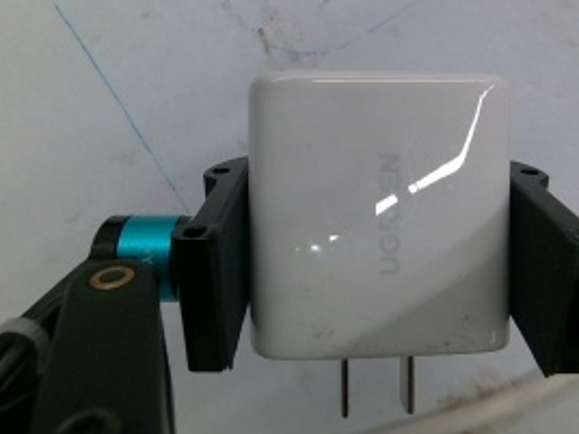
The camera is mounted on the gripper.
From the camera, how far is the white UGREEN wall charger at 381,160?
Approx. 8.7 centimetres.
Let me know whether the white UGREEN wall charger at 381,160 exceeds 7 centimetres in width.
Nope.
